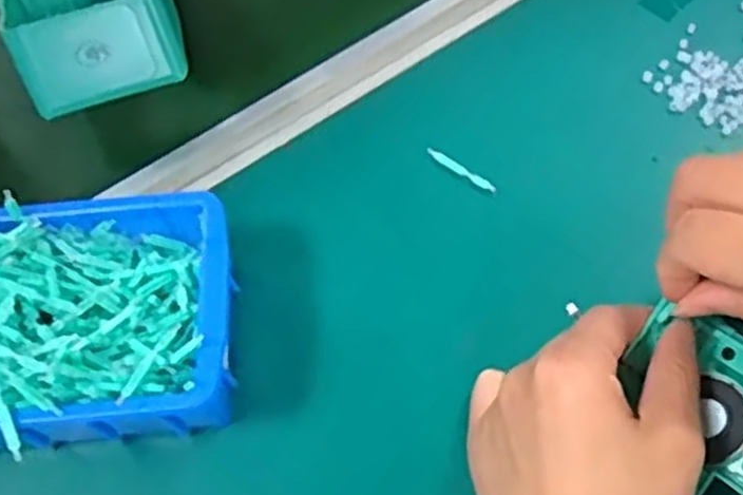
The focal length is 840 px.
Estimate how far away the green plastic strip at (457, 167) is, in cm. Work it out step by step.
Opposite edges: (426, 150), (496, 192)
Actual size ~ 4.1 cm
Apparent size = sqrt((496 - 426)**2 + (192 - 150)**2) = 82 px
Depth = focal length * actual size / apparent size = 840 * 4.1 / 82 = 42.0 cm
